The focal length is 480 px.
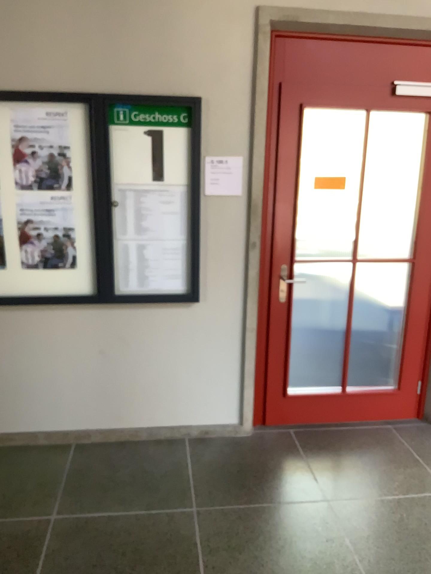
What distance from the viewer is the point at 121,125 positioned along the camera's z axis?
8.47ft

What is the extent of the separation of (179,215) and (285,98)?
0.89 m

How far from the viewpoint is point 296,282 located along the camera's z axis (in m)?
2.97

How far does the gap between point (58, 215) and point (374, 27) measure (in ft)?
6.60

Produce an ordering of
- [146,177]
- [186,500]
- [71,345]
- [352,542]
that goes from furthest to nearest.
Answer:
[71,345], [146,177], [186,500], [352,542]

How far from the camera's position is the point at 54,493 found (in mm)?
2459

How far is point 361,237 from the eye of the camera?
115 inches

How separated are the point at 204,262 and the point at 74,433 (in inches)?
51.7

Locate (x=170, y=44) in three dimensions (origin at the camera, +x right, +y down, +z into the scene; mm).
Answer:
(-230, -1233, 2531)

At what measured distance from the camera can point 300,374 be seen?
3.13m

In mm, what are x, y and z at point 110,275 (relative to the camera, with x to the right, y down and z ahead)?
(-599, -28, 2777)

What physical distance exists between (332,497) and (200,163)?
6.25 feet

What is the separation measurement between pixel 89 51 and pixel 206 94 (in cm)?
63

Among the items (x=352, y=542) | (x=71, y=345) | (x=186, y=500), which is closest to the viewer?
(x=352, y=542)

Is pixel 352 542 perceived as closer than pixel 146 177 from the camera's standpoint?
Yes

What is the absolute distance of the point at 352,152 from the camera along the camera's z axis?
9.25ft

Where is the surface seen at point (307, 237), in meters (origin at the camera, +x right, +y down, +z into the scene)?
(0.56, -0.26, 2.91)

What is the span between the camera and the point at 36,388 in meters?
2.88

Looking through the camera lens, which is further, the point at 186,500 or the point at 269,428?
the point at 269,428

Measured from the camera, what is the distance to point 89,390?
2920 mm

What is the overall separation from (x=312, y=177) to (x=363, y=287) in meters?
0.76

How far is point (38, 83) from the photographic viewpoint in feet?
8.18

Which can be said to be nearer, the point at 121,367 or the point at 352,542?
the point at 352,542
